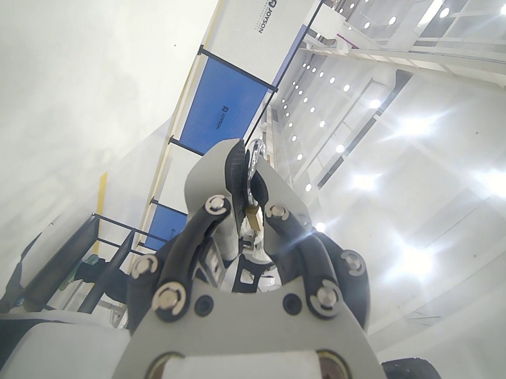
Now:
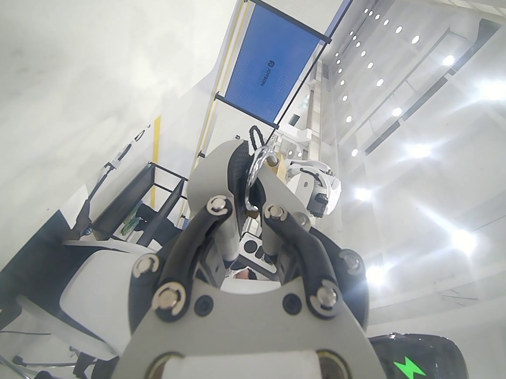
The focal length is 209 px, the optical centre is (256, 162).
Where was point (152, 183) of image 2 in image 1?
[96, 238]
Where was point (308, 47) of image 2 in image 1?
[258, 94]
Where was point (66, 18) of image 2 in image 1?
[37, 73]
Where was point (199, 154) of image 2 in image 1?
[151, 200]
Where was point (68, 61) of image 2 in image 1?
[32, 113]
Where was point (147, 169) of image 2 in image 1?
[90, 222]
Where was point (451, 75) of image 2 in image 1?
[378, 116]
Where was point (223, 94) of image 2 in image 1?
[178, 137]
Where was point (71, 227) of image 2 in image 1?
[0, 297]
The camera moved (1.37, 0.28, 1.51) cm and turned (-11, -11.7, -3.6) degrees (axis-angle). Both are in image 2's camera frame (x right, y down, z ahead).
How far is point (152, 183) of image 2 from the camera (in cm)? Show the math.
Same point in image 1: (96, 238)
Lens distortion: too large to triangulate
Depth by eye ≈ 237.3 cm
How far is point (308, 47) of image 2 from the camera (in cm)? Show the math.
Same point in image 1: (258, 94)
Lens distortion: small
Without the rotation = (258, 94) rotated by (11, 11.7, 3.6) degrees = (310, 45)
Parallax in x = 310 − 308 = 2 px, too small to triangulate
Depth by eye ≈ 267.0 cm
